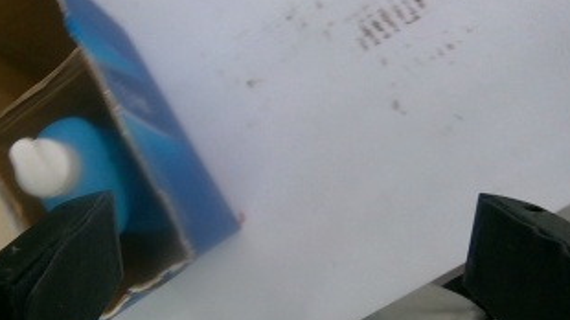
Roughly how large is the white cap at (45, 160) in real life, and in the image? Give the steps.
Actual span ≈ 3.3 cm
Edges: (45, 138), (45, 197)
Apparent span = 197 - 138 = 59 px
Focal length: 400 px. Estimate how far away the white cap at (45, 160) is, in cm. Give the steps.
Distance from the camera = focal length · actual span / apparent span = 400 · 3.3 / 59 = 22.4 cm
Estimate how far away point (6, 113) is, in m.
0.26
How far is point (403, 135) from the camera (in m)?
0.38
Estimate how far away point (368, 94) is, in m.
0.39
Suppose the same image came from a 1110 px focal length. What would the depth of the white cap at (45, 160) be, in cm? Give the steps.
Distance from the camera = focal length · actual span / apparent span = 1110 · 3.3 / 59 = 62.1 cm
